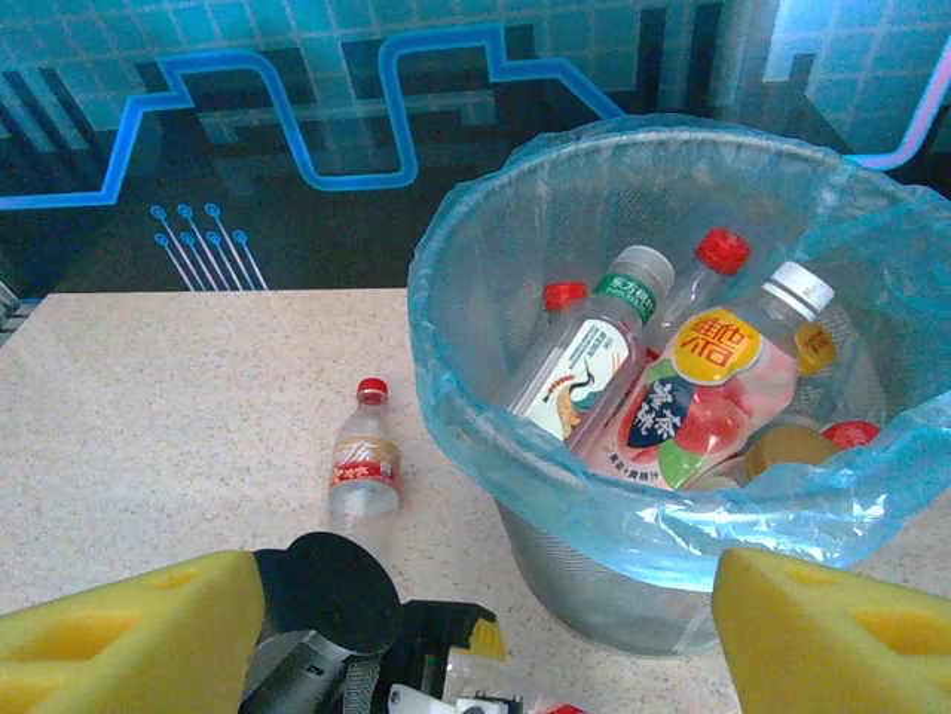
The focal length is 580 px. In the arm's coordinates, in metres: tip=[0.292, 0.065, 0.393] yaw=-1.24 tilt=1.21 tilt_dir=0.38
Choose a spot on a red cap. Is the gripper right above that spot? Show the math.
Red cap: pixel (724, 252)
Going straight down, the gripper lands: below the image
Gap right in the image ≈ 0.137 m
Gap up in the image ≈ 0.268 m
Image right, in the arm's axes = (cos(yaw), sin(yaw)) = (cos(-1.24), sin(-1.24)) = (0.325, -0.946)
Image up, in the arm's axes = (-sin(yaw), cos(yaw)) = (0.946, 0.325)
Move = gap right × image right + gap up × image up = 0.137 × (0.325, -0.946) + 0.268 × (0.946, 0.325) = (0.298, -0.043) m
Goal = tip + move = (0.292, 0.065) + (0.298, -0.043) = (0.590, 0.022) m
Distance to move = √(0.298² + (-0.043)²) = 0.301 m
Lined up (within 0.02 m)? 0.301 ≥ 0.02, so no
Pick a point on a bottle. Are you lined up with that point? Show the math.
Bottle: pixel (589, 350)
Going straight down, the gripper lands: below the image
Gap right in the image ≈ 0.042 m
Gap up in the image ≈ 0.195 m
Image right, in the arm's axes = (cos(yaw), sin(yaw)) = (cos(-1.24), sin(-1.24)) = (0.325, -0.946)
Image up, in the arm's axes = (-sin(yaw), cos(yaw)) = (0.946, 0.325)
Move = gap right × image right + gap up × image up = 0.042 × (0.325, -0.946) + 0.195 × (0.946, 0.325) = (0.198, 0.024) m
Goal = tip + move = (0.292, 0.065) + (0.198, 0.024) = (0.490, 0.089) m
Distance to move = √(0.198² + 0.024²) = 0.199 m
Lined up (within 0.02 m)? 0.199 ≥ 0.02, so no
